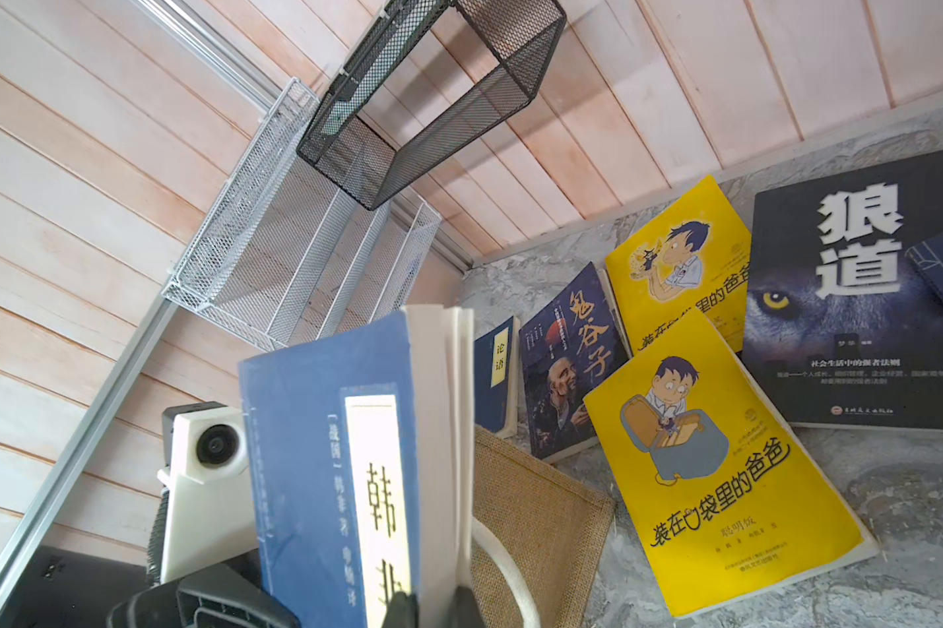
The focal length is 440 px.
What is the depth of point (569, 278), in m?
0.670
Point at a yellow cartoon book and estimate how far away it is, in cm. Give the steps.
Position in the image: (744, 521)
Opposite edges: (639, 537), (789, 426)
Apparent size = sqrt((789 - 639)^2 + (537 - 426)^2) = 187 px
Real size: about 14.8 cm
Depth = focal length * real size / apparent size = 440 * 14.8 / 187 = 34.8 cm
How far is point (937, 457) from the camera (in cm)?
29.3
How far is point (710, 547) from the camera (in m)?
0.358
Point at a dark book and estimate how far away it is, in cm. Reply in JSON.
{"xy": [497, 364], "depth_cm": 68.9}
